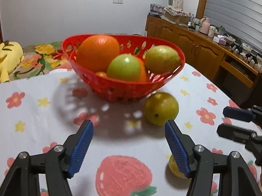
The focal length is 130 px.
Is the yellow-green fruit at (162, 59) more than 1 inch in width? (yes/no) Yes
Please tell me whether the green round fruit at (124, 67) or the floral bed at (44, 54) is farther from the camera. floral bed
